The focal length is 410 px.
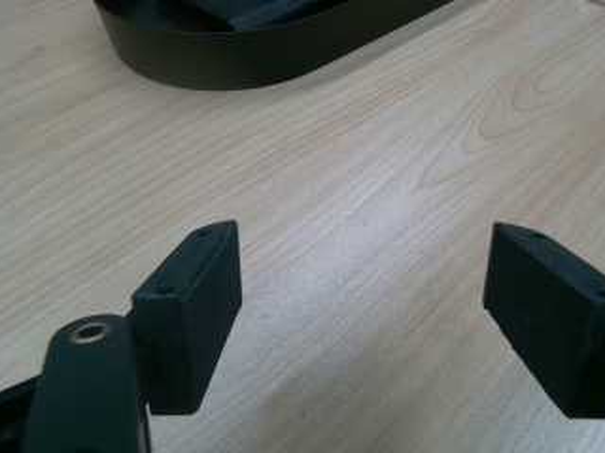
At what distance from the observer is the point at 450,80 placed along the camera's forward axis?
215 mm

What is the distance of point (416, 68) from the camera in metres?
0.22

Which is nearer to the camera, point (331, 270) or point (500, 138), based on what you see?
point (331, 270)

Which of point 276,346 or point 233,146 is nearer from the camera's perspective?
point 276,346

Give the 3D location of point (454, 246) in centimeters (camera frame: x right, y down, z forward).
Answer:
(5.8, 0.7, 15.2)

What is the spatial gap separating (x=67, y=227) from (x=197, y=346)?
0.12 m

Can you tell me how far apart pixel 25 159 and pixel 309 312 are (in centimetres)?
14.7

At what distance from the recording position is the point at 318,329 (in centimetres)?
13.5

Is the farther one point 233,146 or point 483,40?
point 483,40

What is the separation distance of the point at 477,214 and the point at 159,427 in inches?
5.26

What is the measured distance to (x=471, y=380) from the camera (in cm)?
12.2

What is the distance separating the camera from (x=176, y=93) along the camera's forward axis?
21.5cm

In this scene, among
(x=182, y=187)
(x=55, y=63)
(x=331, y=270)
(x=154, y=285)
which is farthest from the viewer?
(x=55, y=63)

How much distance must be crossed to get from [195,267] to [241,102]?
0.15 m

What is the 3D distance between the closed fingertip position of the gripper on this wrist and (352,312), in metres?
0.03

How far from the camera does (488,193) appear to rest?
167 millimetres

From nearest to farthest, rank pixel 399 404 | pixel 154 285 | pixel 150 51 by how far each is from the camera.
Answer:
pixel 154 285 < pixel 399 404 < pixel 150 51

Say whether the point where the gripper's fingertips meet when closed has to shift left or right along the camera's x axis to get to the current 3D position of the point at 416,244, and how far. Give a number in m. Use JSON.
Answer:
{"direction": "right", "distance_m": 0.027}

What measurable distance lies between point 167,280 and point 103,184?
0.407 ft

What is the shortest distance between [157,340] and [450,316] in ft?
0.33

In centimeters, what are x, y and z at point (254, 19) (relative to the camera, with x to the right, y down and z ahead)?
(-2.5, -11.1, 22.0)

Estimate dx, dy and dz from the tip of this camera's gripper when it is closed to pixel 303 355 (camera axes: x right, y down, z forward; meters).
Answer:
(-0.016, 0.033, 0.017)

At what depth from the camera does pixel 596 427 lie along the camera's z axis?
11.0 cm

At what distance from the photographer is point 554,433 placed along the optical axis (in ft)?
0.37

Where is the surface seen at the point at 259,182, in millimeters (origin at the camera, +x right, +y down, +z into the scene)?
(-18, -19, 175)

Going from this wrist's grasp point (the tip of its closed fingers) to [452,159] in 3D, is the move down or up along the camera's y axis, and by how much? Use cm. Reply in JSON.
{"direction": "up", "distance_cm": 3.8}

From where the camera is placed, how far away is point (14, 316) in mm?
142
